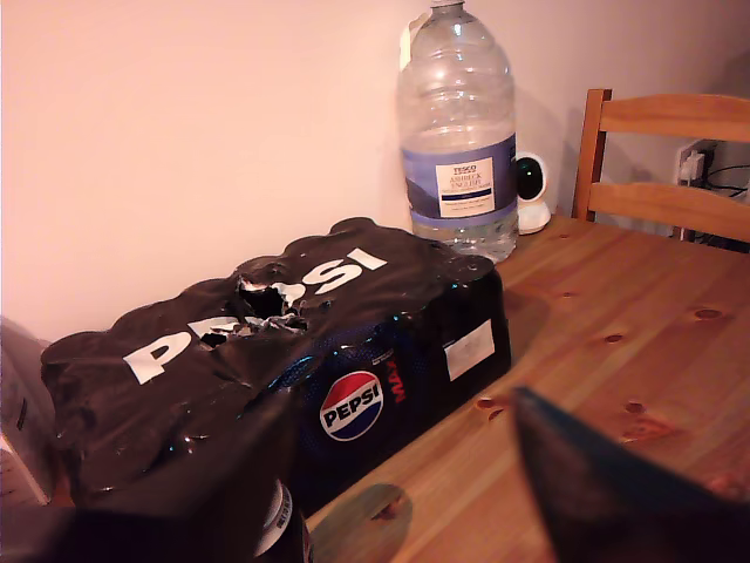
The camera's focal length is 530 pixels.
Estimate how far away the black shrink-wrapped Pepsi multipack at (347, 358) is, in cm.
42.5
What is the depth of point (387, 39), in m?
0.66
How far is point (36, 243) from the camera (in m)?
0.50
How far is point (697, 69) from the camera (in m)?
1.19
